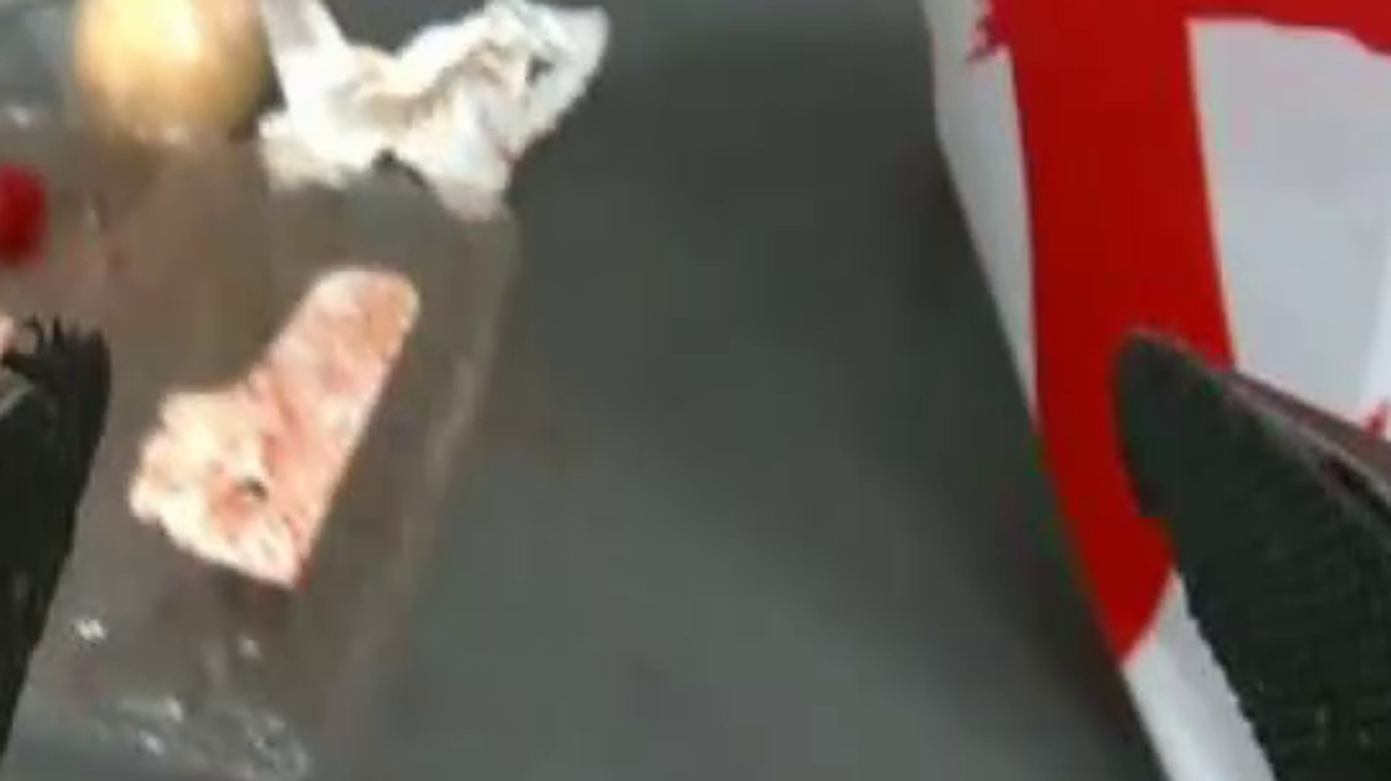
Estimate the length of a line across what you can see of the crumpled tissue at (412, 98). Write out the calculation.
Real size ≈ 11.3 cm
Opposite edges: (283, 96), (575, 102)
Size in pixels = sqrt((575 - 283)^2 + (102 - 96)^2) = 292 px
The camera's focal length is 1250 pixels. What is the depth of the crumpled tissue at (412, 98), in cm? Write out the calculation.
Distance from the camera = focal length * real size / size in pixels = 1250 * 11.3 / 292 = 48.4 cm
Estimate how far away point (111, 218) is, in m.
0.457
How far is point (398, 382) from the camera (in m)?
0.381
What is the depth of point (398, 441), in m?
0.362
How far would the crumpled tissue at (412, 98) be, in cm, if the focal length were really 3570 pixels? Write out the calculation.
Distance from the camera = focal length * real size / size in pixels = 3570 * 11.3 / 292 = 138.2 cm
